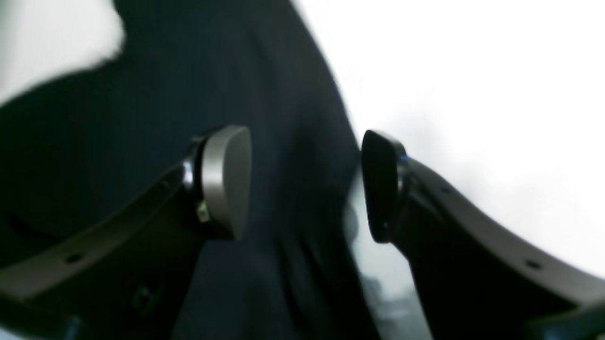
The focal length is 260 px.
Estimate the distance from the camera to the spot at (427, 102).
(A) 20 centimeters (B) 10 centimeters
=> A
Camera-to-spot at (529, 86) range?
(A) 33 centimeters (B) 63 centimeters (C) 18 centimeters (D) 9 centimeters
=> C
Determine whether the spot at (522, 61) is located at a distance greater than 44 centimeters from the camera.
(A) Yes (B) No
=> B
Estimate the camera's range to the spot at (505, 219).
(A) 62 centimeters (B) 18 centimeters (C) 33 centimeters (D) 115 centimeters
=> B
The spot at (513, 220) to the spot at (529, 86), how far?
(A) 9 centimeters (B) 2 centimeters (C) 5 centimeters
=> A
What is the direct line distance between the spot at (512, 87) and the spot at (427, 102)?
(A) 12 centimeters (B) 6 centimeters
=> B
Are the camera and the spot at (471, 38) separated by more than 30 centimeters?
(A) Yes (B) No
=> B
